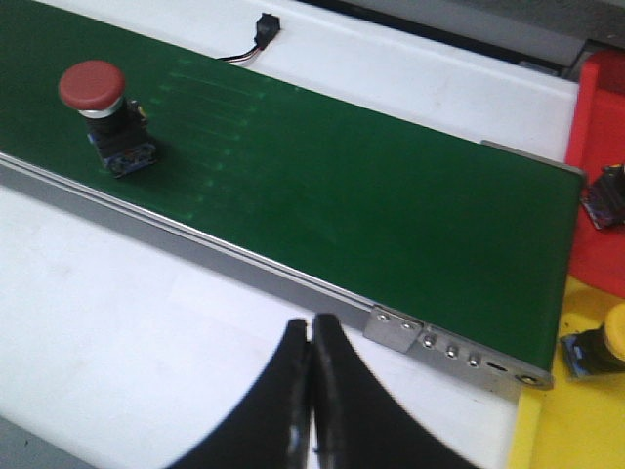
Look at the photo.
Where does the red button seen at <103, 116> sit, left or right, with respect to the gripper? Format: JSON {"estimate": "left"}
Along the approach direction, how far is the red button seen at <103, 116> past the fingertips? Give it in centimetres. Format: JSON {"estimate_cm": 20.6}
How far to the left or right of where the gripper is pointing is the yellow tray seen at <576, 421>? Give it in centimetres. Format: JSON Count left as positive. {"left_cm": -17.9}
